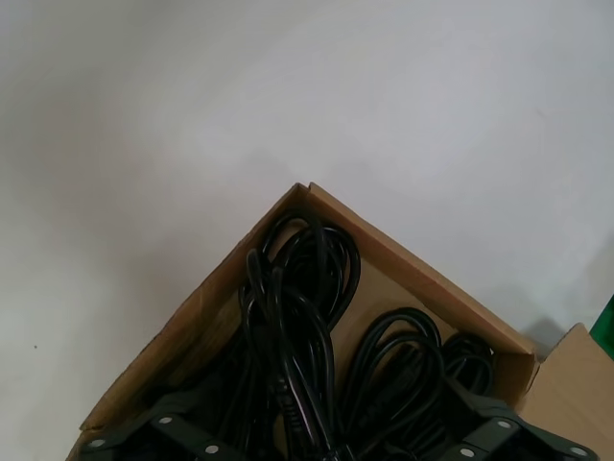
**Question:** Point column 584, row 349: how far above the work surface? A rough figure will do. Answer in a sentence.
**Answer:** Its height is 4 cm.

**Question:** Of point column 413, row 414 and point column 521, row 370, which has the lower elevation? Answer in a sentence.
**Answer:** Point column 413, row 414 is lower.

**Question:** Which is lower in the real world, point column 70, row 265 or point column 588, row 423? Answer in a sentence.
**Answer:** It's point column 70, row 265.

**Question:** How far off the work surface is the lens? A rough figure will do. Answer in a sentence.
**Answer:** It's 27 cm up.

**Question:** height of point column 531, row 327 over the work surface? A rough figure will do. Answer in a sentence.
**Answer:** Its height is 0 cm.

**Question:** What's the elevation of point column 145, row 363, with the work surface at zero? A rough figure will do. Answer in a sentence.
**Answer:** Its height is 5 cm.

